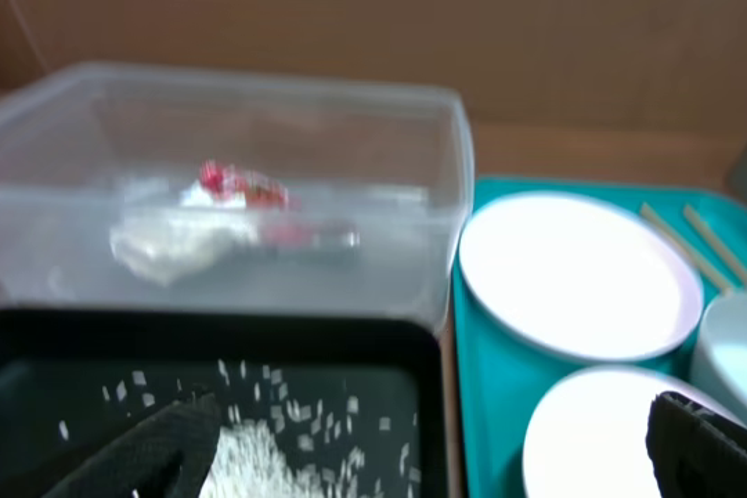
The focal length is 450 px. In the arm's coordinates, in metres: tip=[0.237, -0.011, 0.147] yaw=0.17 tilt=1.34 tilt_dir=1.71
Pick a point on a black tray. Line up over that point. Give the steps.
Black tray: at (69, 352)
Spot straight below the gripper: below the image
Offset right in the image ~ -0.203 m
Offset up in the image ~ 0.114 m
Image right, in the arm's axes = (cos(yaw), sin(yaw)) = (cos(0.17), sin(0.17)) = (0.986, 0.169)
Image up, in the arm's axes = (-sin(yaw), cos(yaw)) = (-0.169, 0.986)
Move = offset right * image right + offset up * image up = -0.203 * (0.986, 0.169) + 0.114 * (-0.169, 0.986) = (-0.219, 0.078) m
Goal = tip + move = (0.237, -0.011) + (-0.219, 0.078) = (0.018, 0.067) m
Distance to move = sqrt((-0.219)**2 + 0.078**2) = 0.232 m
Lined up already (within 0.02 m)? 0.232 >= 0.02, so no
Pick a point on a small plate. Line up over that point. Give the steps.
Small plate: at (587, 284)
Spot straight below the gripper: below the image
Offset right in the image ~ 0.136 m
Offset up in the image ~ 0.209 m
Image right, in the arm's axes = (cos(yaw), sin(yaw)) = (cos(0.17), sin(0.17)) = (0.986, 0.169)
Image up, in the arm's axes = (-sin(yaw), cos(yaw)) = (-0.169, 0.986)
Move = offset right * image right + offset up * image up = 0.136 * (0.986, 0.169) + 0.209 * (-0.169, 0.986) = (0.099, 0.229) m
Goal = tip + move = (0.237, -0.011) + (0.099, 0.229) = (0.336, 0.218) m
Distance to move = sqrt(0.099**2 + 0.229**2) = 0.249 m
Lined up already (within 0.02 m)? 0.249 >= 0.02, so no
